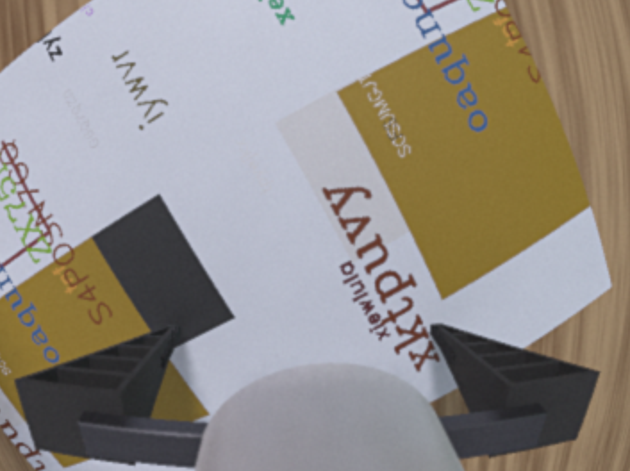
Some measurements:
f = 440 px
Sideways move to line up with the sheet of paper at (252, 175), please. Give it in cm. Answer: Maybe 2.0 cm left.
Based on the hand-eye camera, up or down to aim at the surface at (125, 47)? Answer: Go up to aim at the surface at (125, 47).
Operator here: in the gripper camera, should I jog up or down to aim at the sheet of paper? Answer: It has to go up to point at the sheet of paper.
